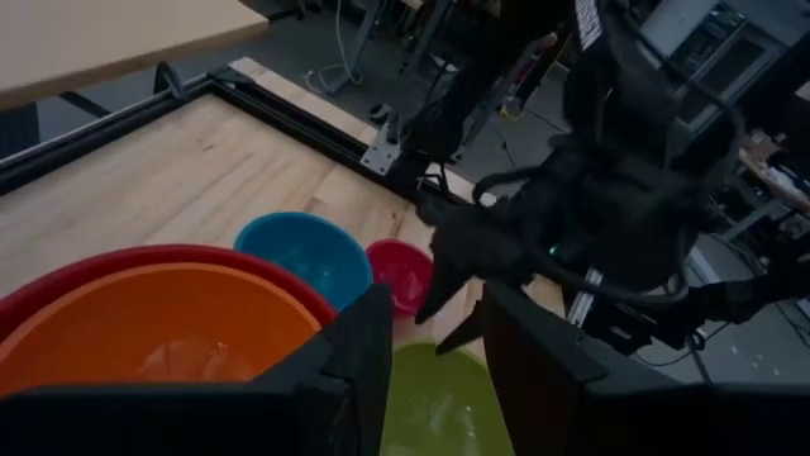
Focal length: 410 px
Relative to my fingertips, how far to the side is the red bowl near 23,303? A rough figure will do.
253 millimetres to the left
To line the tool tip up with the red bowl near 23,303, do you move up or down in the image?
down
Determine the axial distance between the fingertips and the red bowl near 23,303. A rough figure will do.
roughly 128 millimetres
